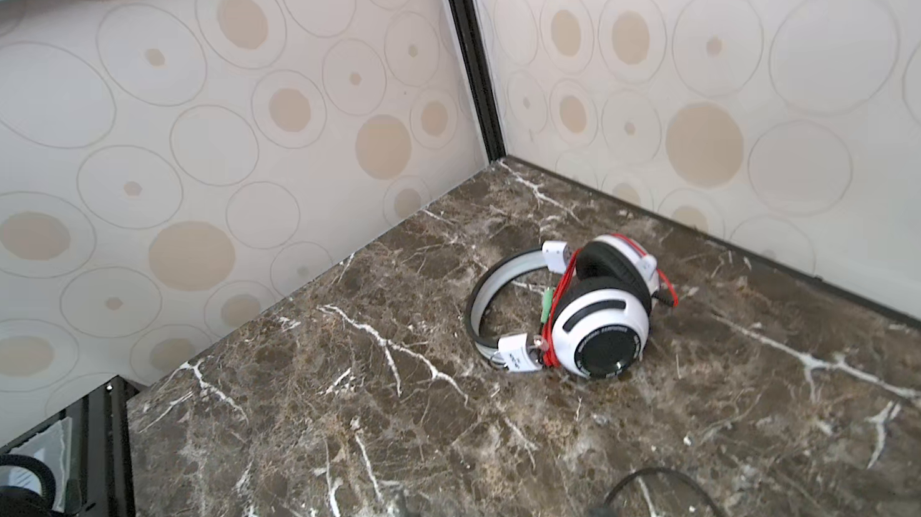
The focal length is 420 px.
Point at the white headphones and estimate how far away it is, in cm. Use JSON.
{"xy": [593, 336], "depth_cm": 39.1}
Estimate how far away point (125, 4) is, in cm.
48.1
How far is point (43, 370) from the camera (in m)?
0.569
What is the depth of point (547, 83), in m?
0.684
